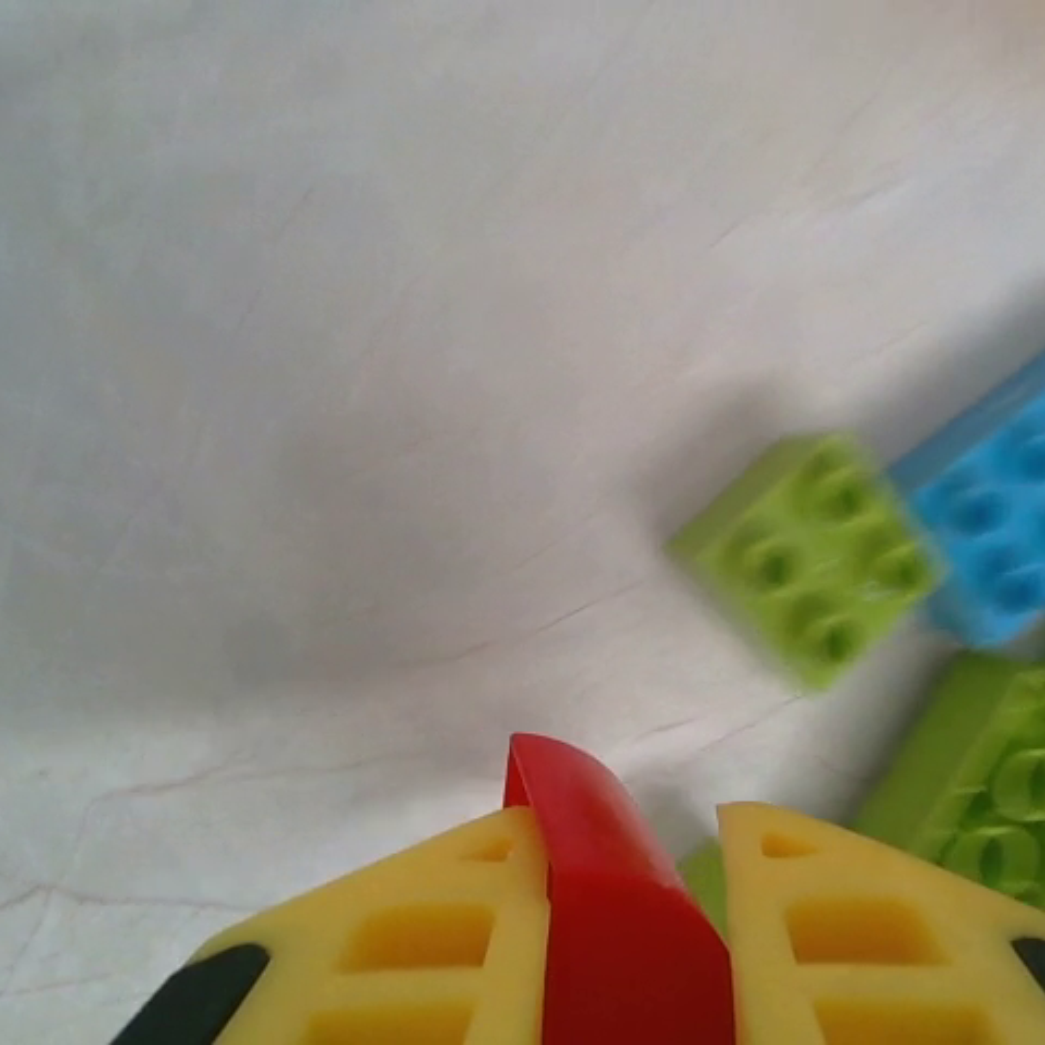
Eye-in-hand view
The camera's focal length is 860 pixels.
how wide the lime green lego at [806, 549] is? Tell me briefly. 3.5 centimetres
